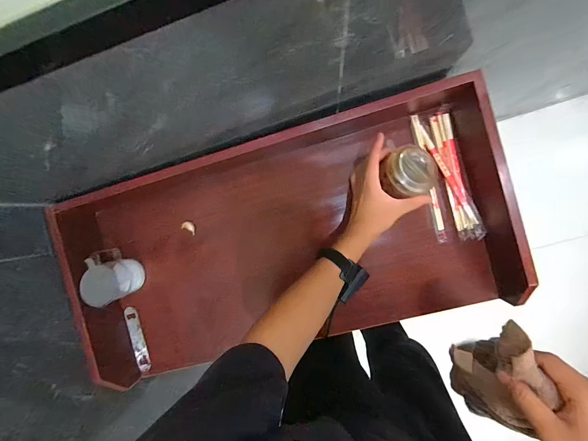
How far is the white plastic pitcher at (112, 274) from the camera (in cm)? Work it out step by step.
Edge pixels: (80, 279), (145, 278)
Real span ~ 13.9 cm
Span in pixels = sqrt((145 - 80)**2 + (279 - 278)**2) = 65 px
Focal length ~ 280 px
Depth = focal length * real span / span in pixels = 280 * 13.9 / 65 = 59.9 cm
